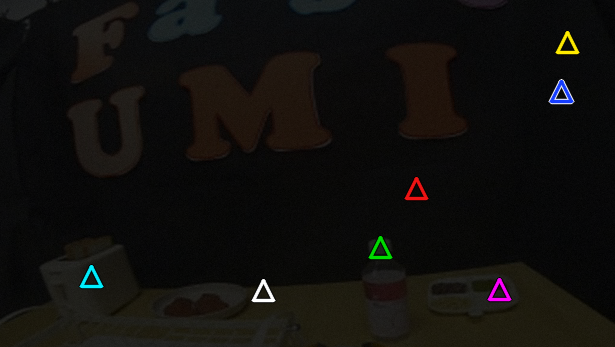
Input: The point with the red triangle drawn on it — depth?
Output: 84.2 centimeters
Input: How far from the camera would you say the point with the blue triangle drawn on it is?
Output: 76.8 centimeters
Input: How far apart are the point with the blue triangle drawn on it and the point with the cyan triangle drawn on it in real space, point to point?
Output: 112.3 centimeters
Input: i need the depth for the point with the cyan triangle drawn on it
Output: 67.1 centimeters
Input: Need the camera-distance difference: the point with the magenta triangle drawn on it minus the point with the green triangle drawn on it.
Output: 8.9 centimeters
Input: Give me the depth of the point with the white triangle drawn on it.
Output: 82.8 centimeters
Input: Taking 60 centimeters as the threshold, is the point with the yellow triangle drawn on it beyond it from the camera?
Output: yes
